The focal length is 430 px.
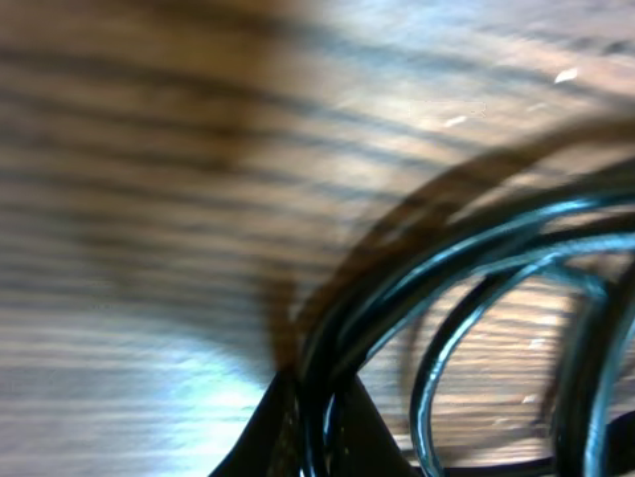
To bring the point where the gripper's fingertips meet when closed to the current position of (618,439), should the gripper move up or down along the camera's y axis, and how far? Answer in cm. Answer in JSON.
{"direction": "down", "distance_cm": 2.8}

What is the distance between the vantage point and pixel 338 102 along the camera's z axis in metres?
0.066

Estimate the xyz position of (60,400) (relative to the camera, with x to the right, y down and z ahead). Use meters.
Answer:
(-0.053, 0.033, 0.088)

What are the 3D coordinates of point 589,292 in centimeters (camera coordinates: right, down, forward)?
(6.2, 1.2, 9.6)

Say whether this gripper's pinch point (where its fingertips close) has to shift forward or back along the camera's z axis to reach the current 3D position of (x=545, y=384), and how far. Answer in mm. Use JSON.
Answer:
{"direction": "forward", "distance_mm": 20}

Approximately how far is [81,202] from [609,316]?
0.106m

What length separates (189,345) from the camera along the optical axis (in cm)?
8.6

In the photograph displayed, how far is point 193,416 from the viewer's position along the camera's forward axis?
0.321 feet

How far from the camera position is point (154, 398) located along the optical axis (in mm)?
93

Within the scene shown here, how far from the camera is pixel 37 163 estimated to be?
6.3cm

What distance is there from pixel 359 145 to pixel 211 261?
3.3cm

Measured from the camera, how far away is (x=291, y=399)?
7.9cm

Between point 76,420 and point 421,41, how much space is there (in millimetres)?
100

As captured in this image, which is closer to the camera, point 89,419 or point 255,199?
point 255,199

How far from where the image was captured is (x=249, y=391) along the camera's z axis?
0.096 m

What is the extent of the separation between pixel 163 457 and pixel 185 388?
2.5 centimetres

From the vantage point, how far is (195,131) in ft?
0.213

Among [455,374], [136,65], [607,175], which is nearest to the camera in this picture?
[136,65]

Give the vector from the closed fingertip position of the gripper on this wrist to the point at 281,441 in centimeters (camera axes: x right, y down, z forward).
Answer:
(-0.6, -0.3, -3.0)

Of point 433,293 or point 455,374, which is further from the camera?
point 455,374

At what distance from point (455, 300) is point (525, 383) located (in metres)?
0.042

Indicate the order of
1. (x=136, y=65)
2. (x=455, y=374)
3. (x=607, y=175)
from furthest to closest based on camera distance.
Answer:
(x=455, y=374)
(x=607, y=175)
(x=136, y=65)

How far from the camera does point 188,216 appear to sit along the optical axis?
0.236ft

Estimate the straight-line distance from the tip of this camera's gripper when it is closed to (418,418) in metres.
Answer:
0.028

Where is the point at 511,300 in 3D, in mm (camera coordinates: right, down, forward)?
(43, 14, 95)

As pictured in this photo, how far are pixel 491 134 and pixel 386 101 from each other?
20mm

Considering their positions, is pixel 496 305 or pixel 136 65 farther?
pixel 496 305
